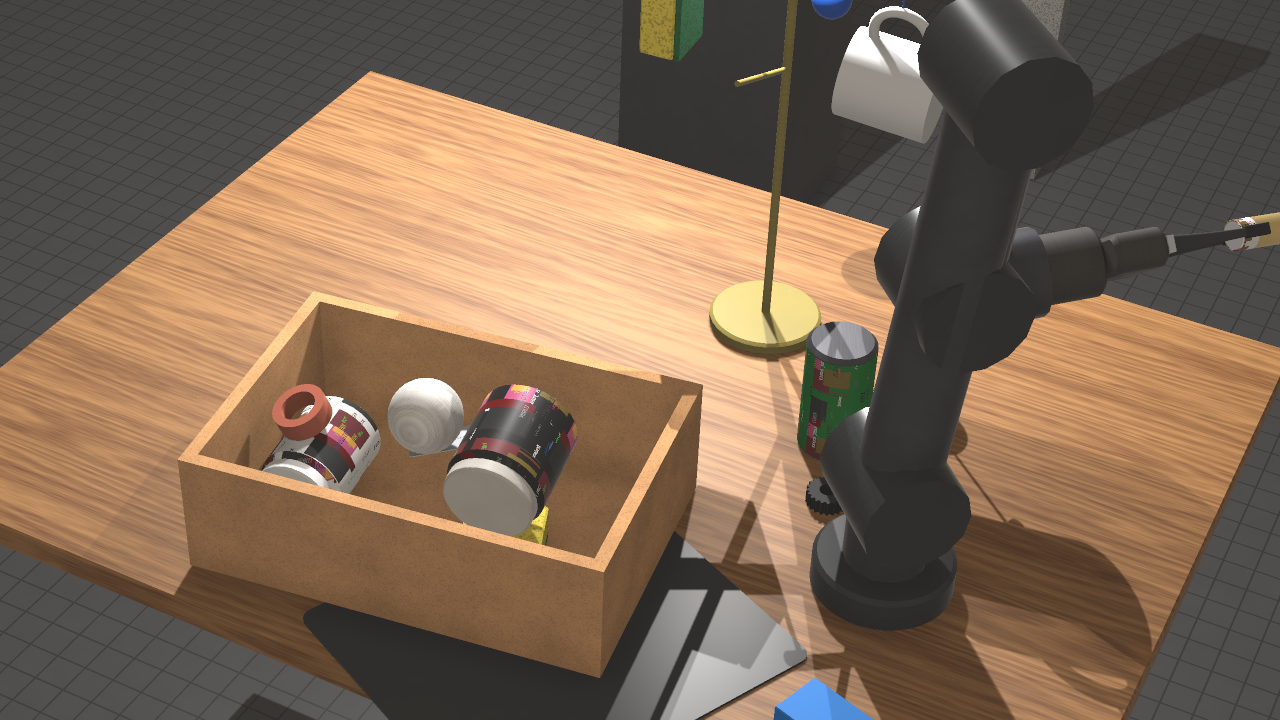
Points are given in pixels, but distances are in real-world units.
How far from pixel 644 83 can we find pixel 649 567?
1912 millimetres

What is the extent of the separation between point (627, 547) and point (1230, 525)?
1.674 metres

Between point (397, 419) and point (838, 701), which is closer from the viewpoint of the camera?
point (838, 701)

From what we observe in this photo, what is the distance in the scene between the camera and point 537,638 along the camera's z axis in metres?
1.826

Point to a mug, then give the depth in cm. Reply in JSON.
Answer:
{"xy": [886, 81], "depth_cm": 197.9}

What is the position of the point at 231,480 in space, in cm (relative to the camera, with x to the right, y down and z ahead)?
(-34.1, 10.1, 183.9)

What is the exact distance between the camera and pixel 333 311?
2.032 m

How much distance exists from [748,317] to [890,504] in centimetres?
45.5

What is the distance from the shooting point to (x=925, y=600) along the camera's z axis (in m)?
1.874

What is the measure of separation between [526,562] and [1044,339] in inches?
27.55

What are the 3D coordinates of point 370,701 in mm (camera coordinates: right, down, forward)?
(-355, 449, 2897)

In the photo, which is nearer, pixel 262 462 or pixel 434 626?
pixel 434 626

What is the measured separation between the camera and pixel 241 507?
1.854 metres

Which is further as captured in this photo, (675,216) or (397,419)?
(675,216)

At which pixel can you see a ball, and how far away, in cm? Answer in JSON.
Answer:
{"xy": [425, 415], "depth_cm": 189.8}

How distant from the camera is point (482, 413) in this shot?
186.7cm

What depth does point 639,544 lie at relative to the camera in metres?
1.855

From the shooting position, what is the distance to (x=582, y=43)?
4.300m

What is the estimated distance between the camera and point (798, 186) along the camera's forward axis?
12.465 ft
